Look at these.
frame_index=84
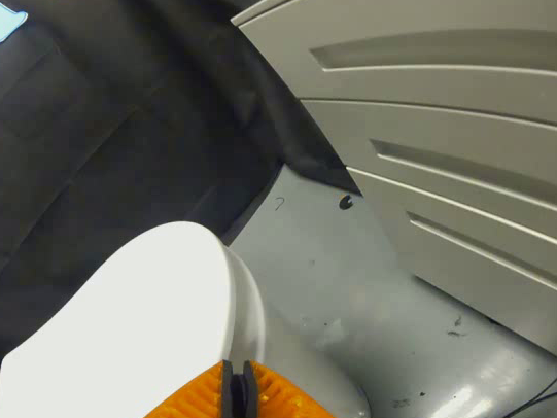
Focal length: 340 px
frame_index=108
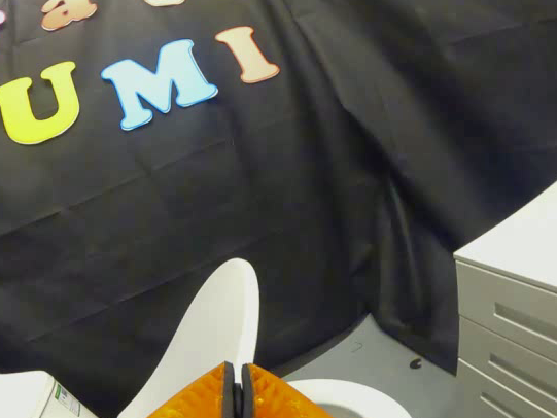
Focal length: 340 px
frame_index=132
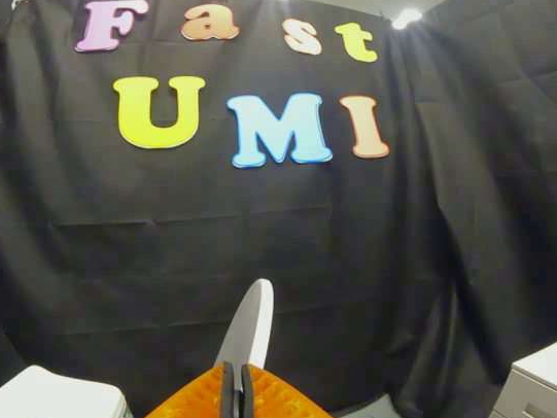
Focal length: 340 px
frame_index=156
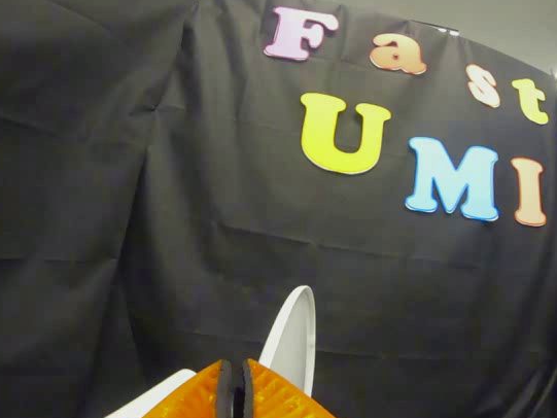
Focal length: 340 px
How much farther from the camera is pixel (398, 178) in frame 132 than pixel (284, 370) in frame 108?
19.5 centimetres
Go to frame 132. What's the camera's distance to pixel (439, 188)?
125.7 centimetres
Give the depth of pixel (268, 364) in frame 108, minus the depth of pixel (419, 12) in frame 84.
99.4 centimetres
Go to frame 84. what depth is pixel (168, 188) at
108.3 centimetres
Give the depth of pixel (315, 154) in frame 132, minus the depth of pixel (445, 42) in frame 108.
36.5 centimetres
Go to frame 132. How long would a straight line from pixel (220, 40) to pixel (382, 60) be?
75.2 centimetres
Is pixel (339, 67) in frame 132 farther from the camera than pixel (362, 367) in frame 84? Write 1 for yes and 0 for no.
1
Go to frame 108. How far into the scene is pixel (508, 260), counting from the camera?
37.8 centimetres
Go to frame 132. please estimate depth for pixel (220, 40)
114.2 centimetres
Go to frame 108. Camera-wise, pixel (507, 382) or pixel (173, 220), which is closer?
pixel (507, 382)
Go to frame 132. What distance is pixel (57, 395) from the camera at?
33.7 centimetres
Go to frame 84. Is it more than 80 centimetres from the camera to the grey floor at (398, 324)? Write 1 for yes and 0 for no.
0
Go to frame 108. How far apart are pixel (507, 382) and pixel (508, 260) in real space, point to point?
23.0 centimetres
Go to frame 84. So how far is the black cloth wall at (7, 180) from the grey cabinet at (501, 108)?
110.0 centimetres
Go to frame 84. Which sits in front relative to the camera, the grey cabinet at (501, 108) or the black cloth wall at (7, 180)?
the grey cabinet
